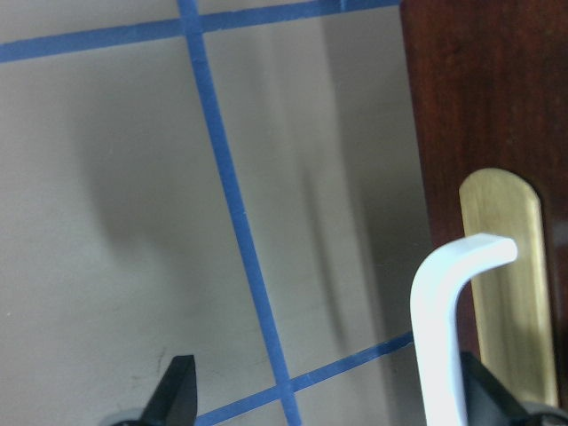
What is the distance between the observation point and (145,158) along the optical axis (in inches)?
9.46

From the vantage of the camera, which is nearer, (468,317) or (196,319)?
(468,317)

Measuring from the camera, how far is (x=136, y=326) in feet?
0.81

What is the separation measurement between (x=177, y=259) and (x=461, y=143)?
17.5 cm

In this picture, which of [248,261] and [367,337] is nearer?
[248,261]

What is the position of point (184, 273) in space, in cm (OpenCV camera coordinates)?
(-6.3, 3.6, 25.4)

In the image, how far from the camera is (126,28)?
0.754ft

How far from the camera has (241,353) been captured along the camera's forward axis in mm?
271

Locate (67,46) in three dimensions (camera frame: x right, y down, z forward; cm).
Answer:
(-11.9, -9.1, 22.2)

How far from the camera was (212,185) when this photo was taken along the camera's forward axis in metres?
0.25

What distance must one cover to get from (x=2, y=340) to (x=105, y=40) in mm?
176

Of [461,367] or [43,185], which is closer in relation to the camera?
[461,367]

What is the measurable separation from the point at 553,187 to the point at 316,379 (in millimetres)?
217

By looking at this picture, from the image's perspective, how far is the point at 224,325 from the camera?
10.44 inches

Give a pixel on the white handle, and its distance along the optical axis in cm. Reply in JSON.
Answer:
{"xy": [443, 337], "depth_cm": 13.0}

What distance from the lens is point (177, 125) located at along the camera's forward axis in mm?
244

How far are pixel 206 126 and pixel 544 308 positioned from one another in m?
0.20

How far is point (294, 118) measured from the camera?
266mm
